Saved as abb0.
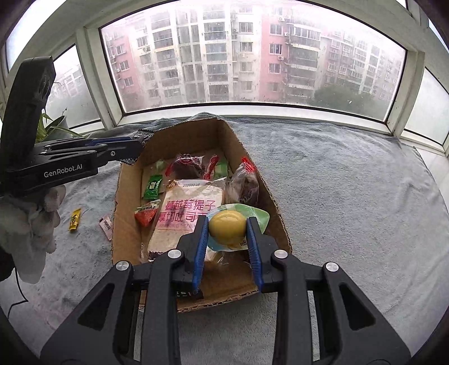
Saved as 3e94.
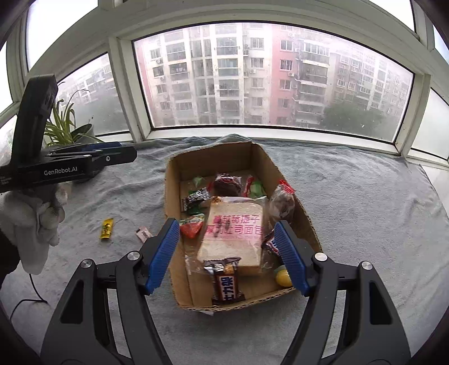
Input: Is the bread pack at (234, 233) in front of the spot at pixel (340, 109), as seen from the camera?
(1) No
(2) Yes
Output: (2) Yes
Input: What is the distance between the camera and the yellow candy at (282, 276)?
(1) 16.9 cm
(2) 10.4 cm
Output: (1) 16.9 cm
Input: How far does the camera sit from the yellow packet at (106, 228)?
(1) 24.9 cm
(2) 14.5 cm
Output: (1) 24.9 cm
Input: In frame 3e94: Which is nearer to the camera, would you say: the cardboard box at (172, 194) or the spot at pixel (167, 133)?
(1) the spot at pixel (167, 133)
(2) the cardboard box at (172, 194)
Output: (2) the cardboard box at (172, 194)
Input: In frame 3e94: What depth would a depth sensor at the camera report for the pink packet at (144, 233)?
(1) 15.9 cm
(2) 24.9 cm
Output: (2) 24.9 cm
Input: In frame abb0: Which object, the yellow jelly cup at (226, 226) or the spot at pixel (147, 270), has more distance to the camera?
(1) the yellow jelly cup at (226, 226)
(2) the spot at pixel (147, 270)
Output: (1) the yellow jelly cup at (226, 226)
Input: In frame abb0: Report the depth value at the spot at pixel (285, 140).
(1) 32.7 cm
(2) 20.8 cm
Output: (1) 32.7 cm
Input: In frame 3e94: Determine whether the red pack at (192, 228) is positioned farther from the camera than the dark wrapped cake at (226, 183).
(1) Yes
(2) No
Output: (2) No
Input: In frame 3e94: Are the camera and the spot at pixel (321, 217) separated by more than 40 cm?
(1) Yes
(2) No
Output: (2) No
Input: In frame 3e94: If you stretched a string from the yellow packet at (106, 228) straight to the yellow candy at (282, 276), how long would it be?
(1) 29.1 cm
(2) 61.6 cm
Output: (1) 29.1 cm
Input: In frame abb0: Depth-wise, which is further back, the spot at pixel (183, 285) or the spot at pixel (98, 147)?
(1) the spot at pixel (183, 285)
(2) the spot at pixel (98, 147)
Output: (2) the spot at pixel (98, 147)
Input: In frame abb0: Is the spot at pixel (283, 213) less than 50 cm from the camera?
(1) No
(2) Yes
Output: (2) Yes
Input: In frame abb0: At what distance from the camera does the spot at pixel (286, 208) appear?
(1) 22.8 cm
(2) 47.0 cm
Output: (1) 22.8 cm
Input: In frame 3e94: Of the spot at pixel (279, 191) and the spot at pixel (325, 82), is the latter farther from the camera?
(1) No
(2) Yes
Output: (2) Yes
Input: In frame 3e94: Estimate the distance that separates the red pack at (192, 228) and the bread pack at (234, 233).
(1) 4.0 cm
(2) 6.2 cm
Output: (2) 6.2 cm
